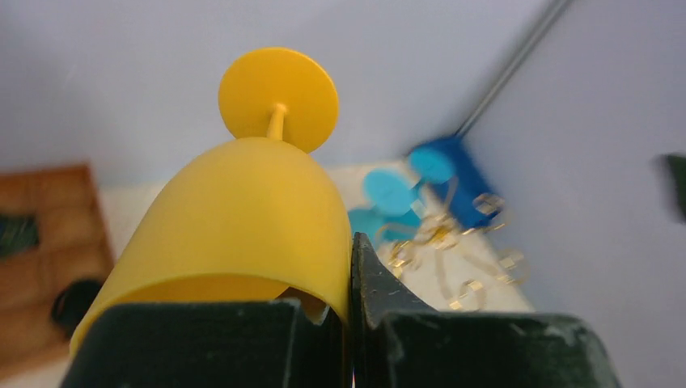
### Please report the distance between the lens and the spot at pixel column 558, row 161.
86.9 cm.

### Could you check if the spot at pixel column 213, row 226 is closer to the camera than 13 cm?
Yes.

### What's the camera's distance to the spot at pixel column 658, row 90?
67.8 cm.

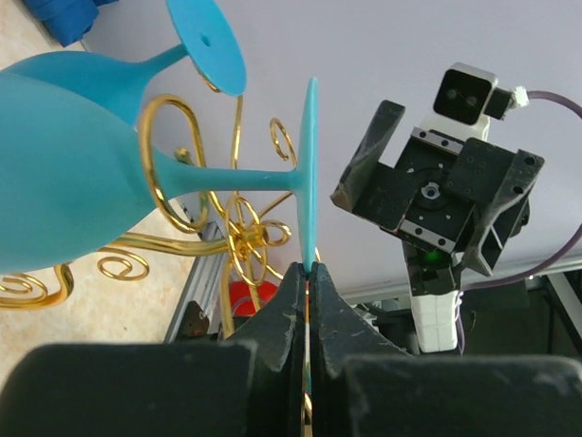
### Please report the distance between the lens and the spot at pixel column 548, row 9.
61.2 cm.

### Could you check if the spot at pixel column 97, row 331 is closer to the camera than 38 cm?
No.

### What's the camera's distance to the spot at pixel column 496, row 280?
88.1 cm.

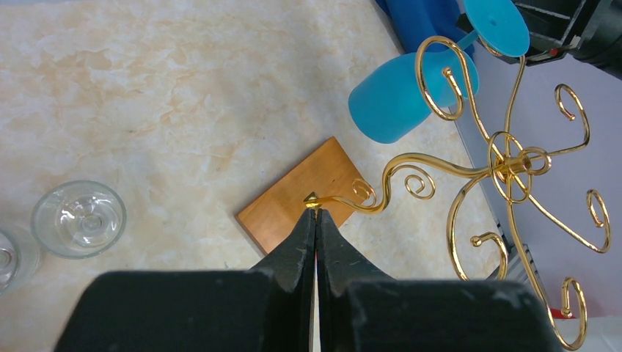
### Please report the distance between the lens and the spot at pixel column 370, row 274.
7.8 cm.

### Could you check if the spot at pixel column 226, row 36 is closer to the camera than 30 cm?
No.

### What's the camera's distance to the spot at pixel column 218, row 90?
47.1 cm.

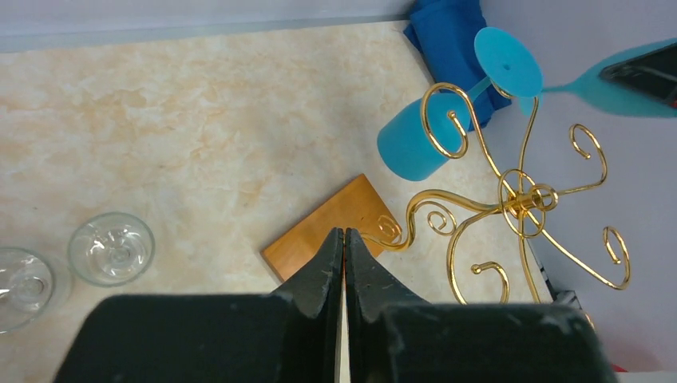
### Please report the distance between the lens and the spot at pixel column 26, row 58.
40.7 cm.

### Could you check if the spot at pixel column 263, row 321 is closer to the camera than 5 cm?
Yes.

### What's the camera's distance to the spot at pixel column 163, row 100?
47.0 cm.

